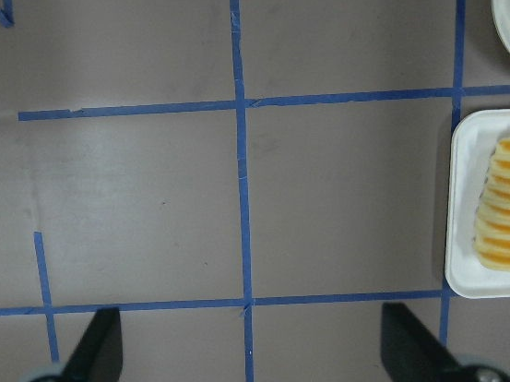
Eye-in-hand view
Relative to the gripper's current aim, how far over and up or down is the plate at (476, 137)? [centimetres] right by 27.4; up by 4.9
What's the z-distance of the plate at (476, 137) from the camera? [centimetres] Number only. 47.4
